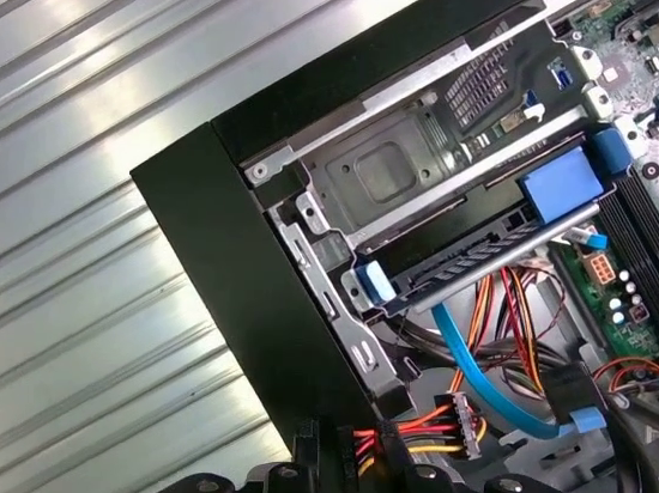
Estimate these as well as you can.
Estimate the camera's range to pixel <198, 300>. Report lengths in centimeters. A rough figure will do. about 35 centimeters
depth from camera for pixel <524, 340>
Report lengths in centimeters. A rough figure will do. about 27 centimeters
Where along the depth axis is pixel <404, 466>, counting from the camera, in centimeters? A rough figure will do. about 12 centimeters
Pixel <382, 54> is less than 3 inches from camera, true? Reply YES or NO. NO
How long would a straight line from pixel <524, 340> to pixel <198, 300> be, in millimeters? about 223 millimeters
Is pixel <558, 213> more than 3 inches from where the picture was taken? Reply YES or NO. YES
